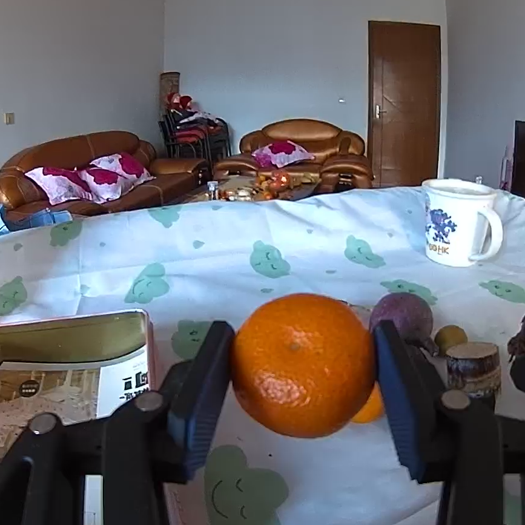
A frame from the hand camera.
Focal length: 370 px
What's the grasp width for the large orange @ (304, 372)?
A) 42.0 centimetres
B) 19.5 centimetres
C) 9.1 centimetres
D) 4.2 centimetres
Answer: D)
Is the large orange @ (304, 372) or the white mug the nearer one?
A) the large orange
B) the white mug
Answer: A)
